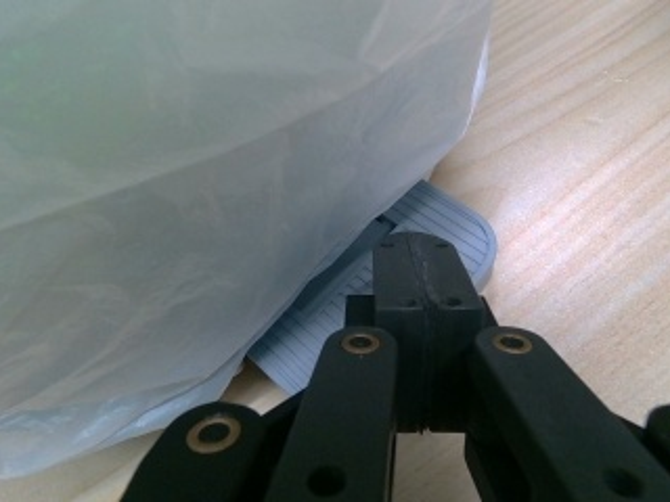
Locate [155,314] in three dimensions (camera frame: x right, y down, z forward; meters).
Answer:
(-0.028, 0.010, 0.074)

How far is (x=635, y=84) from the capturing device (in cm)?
14.9

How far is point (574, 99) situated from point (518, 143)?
0.094 feet

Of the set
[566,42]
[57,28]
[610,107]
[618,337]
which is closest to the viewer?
[57,28]

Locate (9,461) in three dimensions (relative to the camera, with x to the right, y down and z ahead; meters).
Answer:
(-0.059, 0.038, 0.087)

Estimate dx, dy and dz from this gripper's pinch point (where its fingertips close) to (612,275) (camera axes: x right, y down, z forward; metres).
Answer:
(0.054, -0.001, 0.001)

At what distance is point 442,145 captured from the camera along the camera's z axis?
102mm

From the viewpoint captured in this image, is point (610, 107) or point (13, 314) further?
point (610, 107)

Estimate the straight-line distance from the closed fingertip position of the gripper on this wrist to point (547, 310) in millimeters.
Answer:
37

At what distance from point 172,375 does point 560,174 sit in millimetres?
122

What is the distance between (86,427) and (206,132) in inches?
2.39

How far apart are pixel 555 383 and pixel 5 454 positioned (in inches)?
3.67

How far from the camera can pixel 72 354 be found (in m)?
0.069

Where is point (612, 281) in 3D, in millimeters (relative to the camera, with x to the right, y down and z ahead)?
(72, 8, 113)

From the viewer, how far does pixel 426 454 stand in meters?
0.102

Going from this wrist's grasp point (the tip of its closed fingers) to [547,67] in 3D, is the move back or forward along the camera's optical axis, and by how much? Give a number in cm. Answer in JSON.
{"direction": "forward", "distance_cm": 5.6}

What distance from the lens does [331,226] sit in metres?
0.090

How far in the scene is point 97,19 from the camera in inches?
1.56

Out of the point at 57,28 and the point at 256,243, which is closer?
the point at 57,28

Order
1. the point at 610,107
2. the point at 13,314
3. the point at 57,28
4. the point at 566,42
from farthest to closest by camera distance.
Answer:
the point at 566,42 > the point at 610,107 > the point at 13,314 > the point at 57,28

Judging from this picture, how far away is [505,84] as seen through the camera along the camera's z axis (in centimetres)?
17.0

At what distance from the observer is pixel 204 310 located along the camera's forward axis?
80mm

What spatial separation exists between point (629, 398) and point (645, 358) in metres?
0.011

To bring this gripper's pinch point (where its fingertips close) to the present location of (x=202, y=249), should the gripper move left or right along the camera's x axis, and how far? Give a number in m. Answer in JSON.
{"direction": "left", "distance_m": 0.039}

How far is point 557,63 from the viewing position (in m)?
0.168
